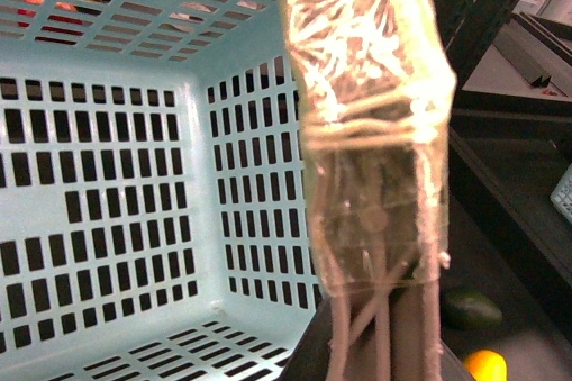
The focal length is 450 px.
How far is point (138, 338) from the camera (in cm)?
32.7
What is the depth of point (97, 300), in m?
0.313
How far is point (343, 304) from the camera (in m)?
0.068
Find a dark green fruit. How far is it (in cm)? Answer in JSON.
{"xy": [472, 307], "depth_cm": 67.7}
